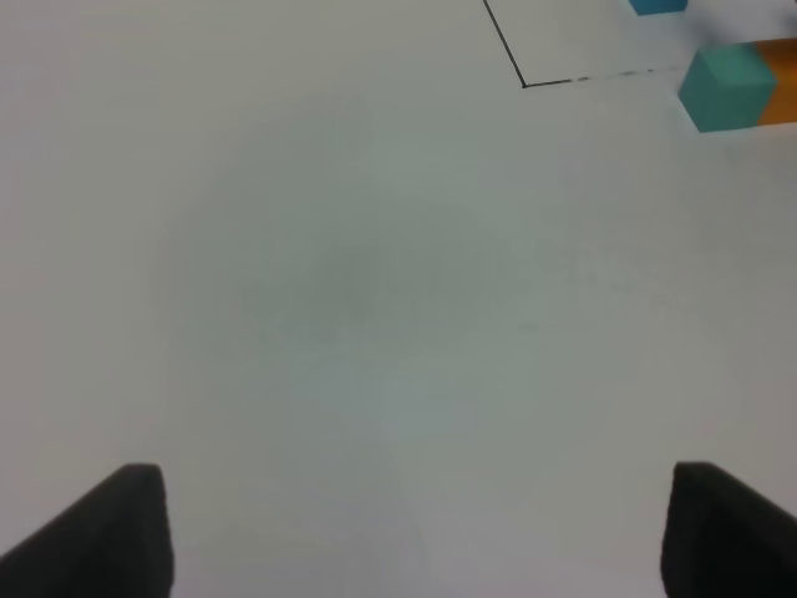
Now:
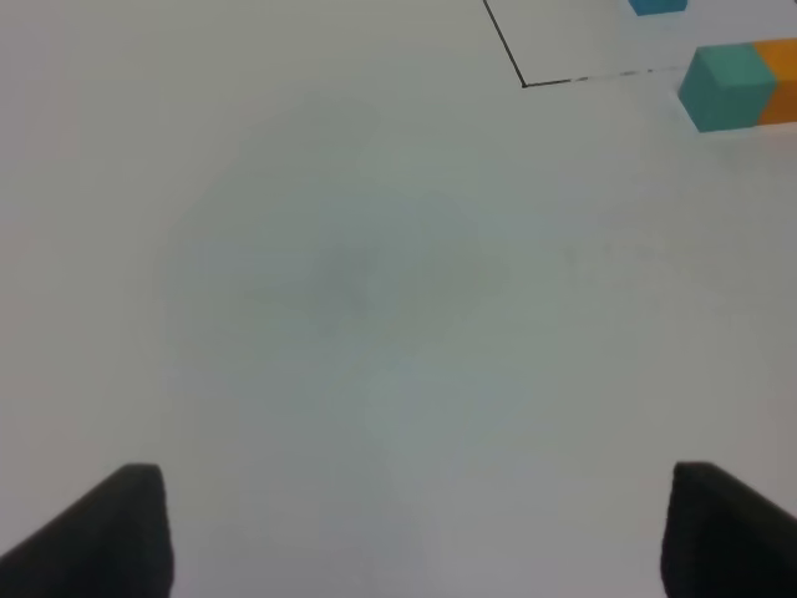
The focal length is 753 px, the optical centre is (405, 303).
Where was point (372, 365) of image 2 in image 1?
[372, 366]
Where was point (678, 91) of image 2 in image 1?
[678, 91]
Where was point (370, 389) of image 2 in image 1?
[370, 389]
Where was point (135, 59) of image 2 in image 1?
[135, 60]
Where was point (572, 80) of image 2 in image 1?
[572, 80]
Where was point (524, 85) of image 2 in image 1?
[525, 85]
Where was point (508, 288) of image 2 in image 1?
[508, 288]
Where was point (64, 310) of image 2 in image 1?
[65, 311]
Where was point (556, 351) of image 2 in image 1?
[555, 352]
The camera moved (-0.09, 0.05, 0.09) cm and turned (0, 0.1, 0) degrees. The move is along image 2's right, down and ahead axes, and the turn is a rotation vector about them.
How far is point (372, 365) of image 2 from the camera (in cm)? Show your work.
Same point in image 1: (372, 366)
Lens distortion: small
Corrected for the turn = (372, 366) rotated by (0, -0.1, 0) degrees = (371, 366)
Shift in x = 371 - 372 = -1 px, too small to triangulate
Depth ~ 40.0 cm
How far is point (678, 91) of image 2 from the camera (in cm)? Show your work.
Same point in image 1: (678, 91)
Lens distortion: small
Corrected for the turn = (678, 91) rotated by (0, -0.1, 0) degrees = (677, 91)
Shift in x = 677 - 678 = -1 px, too small to triangulate
Depth ~ 55.0 cm
